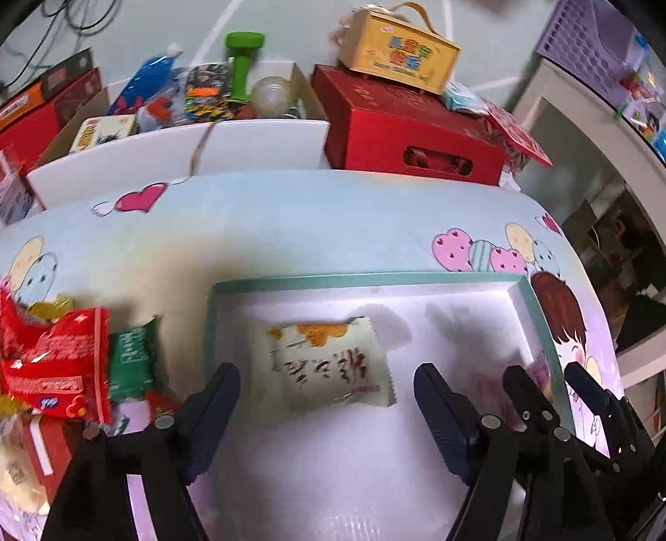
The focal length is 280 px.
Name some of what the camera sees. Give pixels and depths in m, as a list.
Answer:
- mint-rimmed tray (541, 327): 0.213 m
- counter (281, 224): 0.235 m
- cream snack packet (326, 367): 0.154 m
- green packet (131, 359): 0.127 m

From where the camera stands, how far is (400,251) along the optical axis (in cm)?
24.9

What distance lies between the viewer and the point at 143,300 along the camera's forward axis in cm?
16.7

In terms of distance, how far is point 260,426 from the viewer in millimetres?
142

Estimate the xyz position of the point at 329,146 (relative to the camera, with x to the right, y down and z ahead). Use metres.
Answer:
(-0.005, -0.191, 0.390)

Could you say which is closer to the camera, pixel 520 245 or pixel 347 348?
pixel 347 348

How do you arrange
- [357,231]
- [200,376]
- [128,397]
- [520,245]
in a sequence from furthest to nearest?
[520,245], [357,231], [200,376], [128,397]

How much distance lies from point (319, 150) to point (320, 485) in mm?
331

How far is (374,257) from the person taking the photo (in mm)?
238

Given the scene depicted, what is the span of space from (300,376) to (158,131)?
28.7 centimetres

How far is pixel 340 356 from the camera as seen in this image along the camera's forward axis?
15.9 centimetres

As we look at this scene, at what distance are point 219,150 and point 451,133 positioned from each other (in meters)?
0.343

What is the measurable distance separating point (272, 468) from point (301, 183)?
0.252m

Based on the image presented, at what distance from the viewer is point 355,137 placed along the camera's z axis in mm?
337

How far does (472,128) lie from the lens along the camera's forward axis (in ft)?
1.392

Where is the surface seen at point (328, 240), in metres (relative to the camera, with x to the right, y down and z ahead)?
(-0.004, -0.026, 0.237)

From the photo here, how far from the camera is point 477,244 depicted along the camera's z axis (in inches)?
11.19

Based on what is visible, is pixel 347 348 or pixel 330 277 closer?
pixel 347 348
